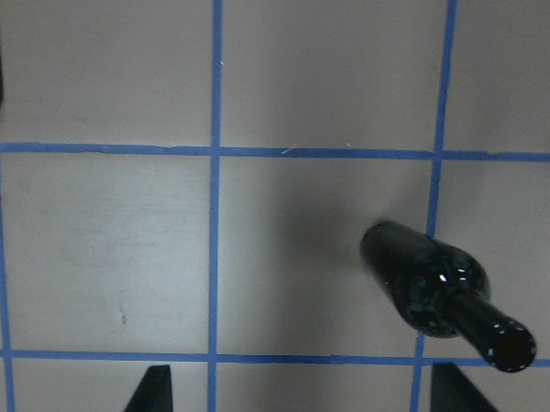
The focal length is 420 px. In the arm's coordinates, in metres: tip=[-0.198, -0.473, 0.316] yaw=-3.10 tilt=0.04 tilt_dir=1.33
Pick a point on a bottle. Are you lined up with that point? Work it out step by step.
Bottle: at (437, 286)
Going straight down, the gripper lands at: (279, 233)
Error right in the image ≈ 0.110 m
Error up in the image ≈ -0.011 m
Image right, in the arm's axes = (cos(yaw), sin(yaw)) = (cos(-3.10), sin(-3.10)) = (-0.999, -0.042)
Image up, in the arm's axes = (-sin(yaw), cos(yaw)) = (0.042, -0.999)
Move = error right · image right + error up · image up = 0.110 · (-0.999, -0.042) + (-0.011) · (0.042, -0.999) = (-0.110, 0.006) m
Target = tip + move = (-0.198, -0.473) + (-0.110, 0.006) = (-0.308, -0.467) m
Distance to move = √((-0.110)² + 0.006²) = 0.110 m
Lined up (within 0.02 m)? 0.110 ≥ 0.02, so no
